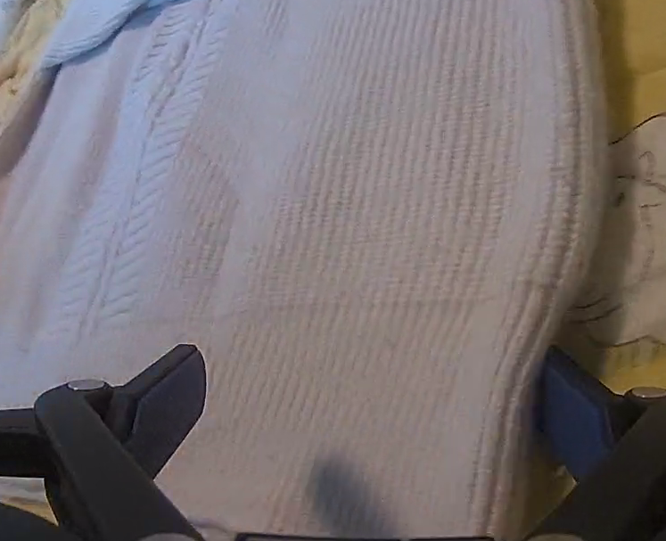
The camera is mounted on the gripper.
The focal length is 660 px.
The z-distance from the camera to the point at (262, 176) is 10 in.
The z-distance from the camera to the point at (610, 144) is 6 in.
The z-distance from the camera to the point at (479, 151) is 7 in.
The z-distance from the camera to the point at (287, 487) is 7 in.
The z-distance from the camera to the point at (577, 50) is 6 in.
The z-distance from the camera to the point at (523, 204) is 6 in.
